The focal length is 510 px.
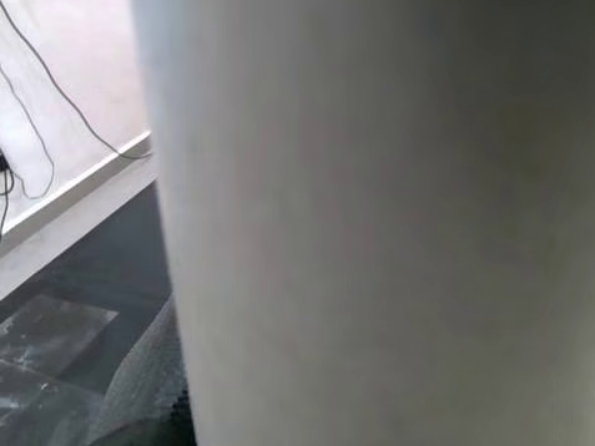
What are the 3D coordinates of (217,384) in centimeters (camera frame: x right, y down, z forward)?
(-1.0, 2.0, 6.2)

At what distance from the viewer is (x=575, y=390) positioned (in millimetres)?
56

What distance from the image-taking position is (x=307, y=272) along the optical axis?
0.050 m

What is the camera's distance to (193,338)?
62 millimetres

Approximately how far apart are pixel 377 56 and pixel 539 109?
0.015 metres

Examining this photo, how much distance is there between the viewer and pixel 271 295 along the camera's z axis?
0.053m

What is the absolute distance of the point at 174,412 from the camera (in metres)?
0.066

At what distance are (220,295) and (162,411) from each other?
0.021 m

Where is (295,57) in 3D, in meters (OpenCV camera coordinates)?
(0.000, -0.014, 0.042)

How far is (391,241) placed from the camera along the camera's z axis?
1.87 inches

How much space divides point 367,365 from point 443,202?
0.020m

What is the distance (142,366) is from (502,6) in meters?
0.060

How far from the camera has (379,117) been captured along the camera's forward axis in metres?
0.043

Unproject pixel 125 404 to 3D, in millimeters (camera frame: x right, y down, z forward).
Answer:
(-22, 23, 66)

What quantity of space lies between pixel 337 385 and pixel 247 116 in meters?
0.030

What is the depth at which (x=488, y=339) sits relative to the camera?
52 millimetres

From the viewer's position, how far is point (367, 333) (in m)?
0.052

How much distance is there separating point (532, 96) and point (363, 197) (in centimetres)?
1.7
